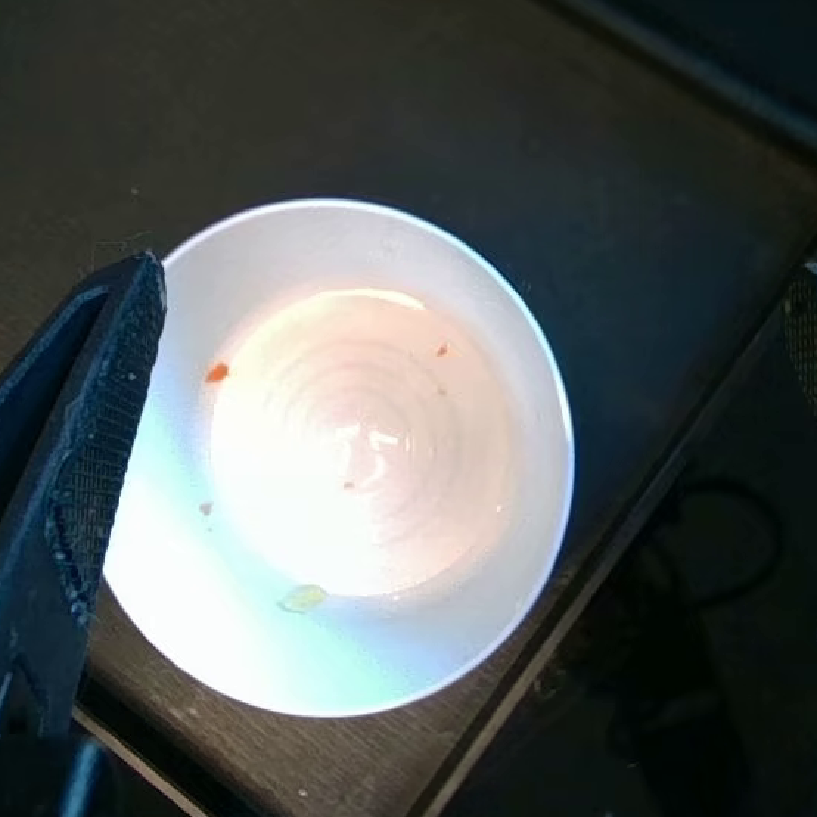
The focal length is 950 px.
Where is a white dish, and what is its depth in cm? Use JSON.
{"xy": [339, 525], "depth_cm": 26.4}
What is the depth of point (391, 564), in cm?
25.8
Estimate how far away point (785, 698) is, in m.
0.245
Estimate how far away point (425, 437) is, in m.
0.260
